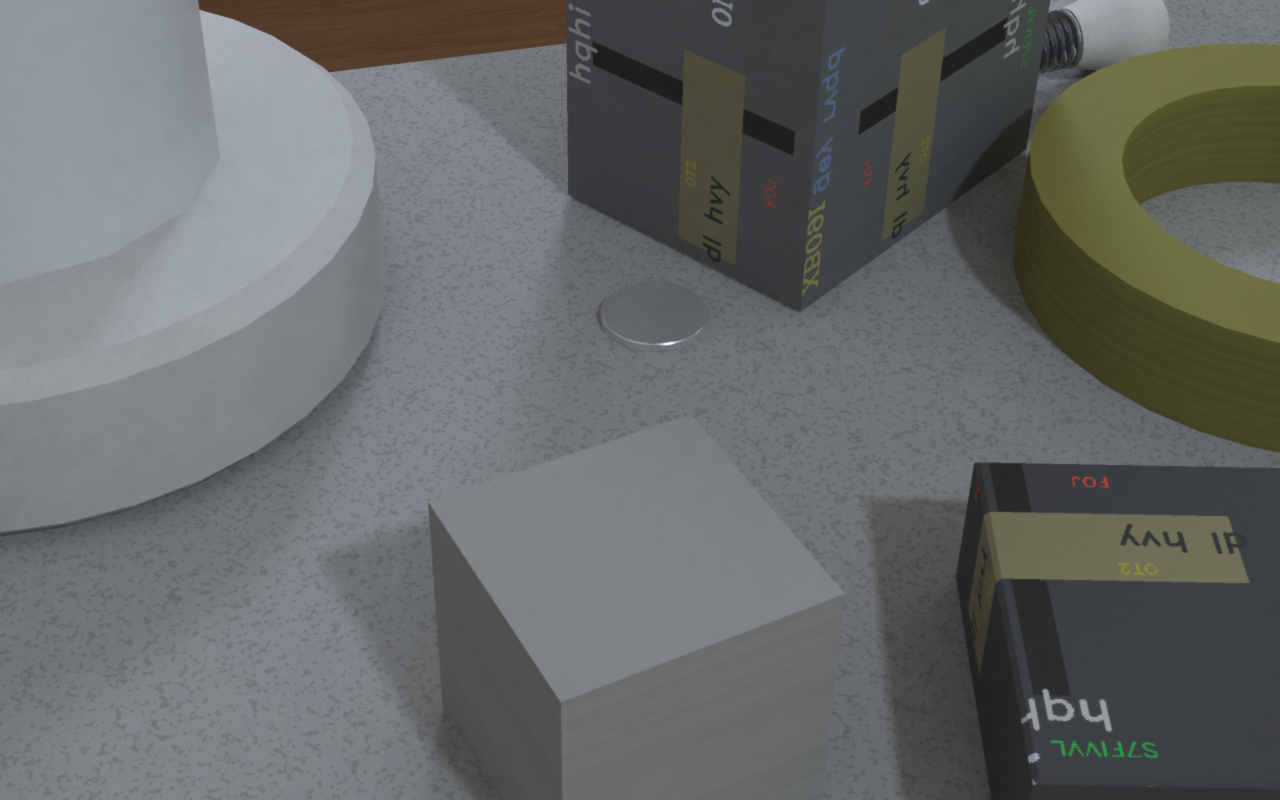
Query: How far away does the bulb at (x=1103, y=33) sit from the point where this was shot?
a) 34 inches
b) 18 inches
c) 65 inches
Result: b
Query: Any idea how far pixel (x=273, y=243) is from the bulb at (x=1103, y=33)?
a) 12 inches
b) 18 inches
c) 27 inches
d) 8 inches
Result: d
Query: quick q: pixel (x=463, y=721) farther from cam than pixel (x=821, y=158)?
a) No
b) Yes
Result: a
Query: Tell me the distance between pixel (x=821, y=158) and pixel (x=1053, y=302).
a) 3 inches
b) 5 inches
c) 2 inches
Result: c
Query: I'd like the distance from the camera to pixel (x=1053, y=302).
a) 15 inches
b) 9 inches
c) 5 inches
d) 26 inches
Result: a
